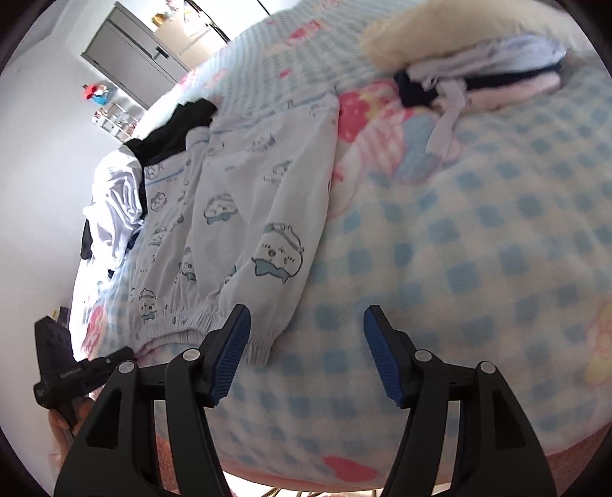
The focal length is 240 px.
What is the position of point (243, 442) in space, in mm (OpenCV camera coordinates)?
(-44, 141, 122)

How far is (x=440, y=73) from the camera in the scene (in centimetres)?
14.0

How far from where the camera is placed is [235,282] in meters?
0.137

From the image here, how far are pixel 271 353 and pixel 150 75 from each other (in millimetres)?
2975

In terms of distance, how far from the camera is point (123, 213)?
340 mm

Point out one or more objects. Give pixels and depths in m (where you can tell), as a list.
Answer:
- black garment (176, 129)
- fleecy blue-and-white checked blanket (497, 229): 0.092 m

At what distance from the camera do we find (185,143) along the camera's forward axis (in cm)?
35.7

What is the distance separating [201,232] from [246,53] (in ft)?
2.398

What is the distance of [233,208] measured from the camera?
214mm

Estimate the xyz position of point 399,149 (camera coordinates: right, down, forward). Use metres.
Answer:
(0.070, -0.073, 0.153)

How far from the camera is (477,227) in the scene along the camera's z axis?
3.90 inches

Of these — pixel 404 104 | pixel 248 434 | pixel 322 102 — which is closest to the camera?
pixel 248 434

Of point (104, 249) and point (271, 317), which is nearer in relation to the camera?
point (271, 317)

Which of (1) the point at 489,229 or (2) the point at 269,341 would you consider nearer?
(1) the point at 489,229

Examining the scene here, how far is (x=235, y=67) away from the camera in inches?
21.92

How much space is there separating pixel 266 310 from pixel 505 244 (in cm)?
13.8

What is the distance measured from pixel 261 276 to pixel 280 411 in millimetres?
86

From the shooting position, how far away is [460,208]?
0.109 metres
